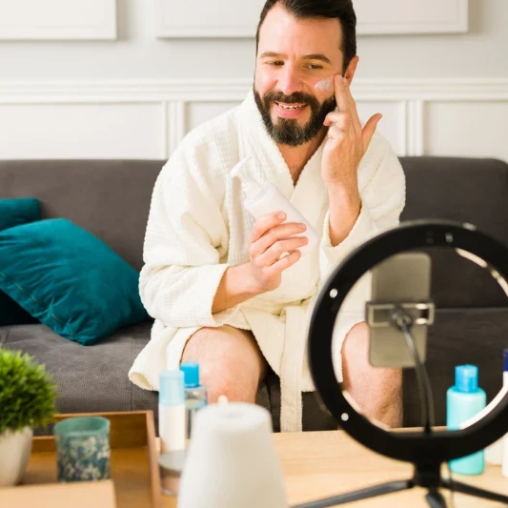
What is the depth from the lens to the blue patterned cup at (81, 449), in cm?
107.5
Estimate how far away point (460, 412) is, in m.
1.123
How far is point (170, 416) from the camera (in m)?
1.152
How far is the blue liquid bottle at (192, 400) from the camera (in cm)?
120.3
